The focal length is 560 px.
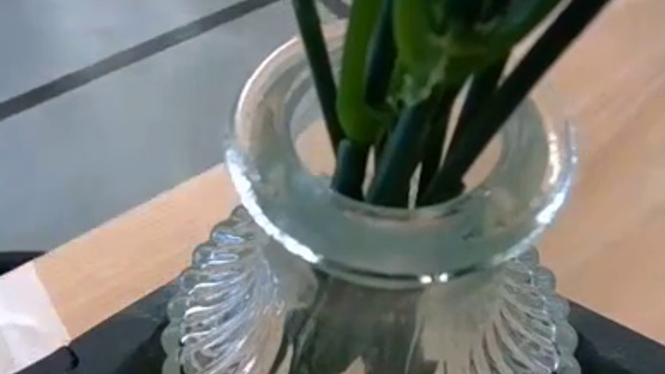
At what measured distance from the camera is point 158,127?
1.61 metres

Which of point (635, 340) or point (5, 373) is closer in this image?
point (635, 340)

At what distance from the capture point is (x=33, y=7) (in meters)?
1.97

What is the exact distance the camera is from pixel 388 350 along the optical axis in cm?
7.6

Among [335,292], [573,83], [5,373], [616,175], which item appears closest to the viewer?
[335,292]

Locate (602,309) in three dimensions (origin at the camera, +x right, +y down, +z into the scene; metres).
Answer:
(0.099, 0.045, 0.204)

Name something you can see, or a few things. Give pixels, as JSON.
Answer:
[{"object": "ribbed glass vase", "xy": [372, 364]}]

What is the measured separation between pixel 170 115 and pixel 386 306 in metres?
1.66

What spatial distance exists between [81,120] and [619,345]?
5.709 ft

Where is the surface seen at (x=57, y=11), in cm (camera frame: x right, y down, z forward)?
(-97.5, -62.2, 195.4)

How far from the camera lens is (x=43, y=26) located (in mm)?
1895

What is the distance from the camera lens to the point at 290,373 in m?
0.08

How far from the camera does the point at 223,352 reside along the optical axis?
0.269ft

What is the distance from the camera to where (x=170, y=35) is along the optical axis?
1884mm

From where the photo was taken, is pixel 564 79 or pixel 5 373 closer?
pixel 5 373

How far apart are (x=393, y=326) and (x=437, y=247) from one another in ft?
0.05

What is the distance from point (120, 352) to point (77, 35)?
2056 mm

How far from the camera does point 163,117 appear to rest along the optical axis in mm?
1633
